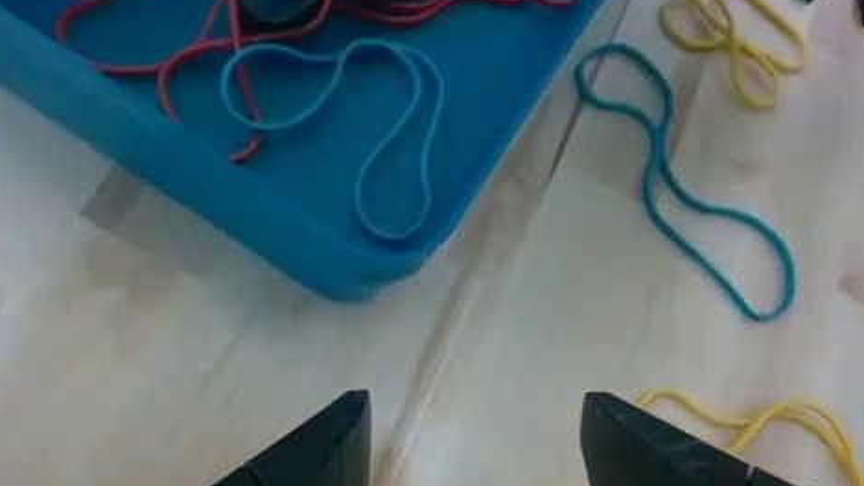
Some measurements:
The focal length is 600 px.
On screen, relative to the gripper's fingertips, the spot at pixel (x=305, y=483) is lower.
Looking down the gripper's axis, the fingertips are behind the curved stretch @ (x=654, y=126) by 0.17 m.
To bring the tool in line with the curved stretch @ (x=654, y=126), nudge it right.
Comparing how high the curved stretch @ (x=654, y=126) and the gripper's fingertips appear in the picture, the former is higher.
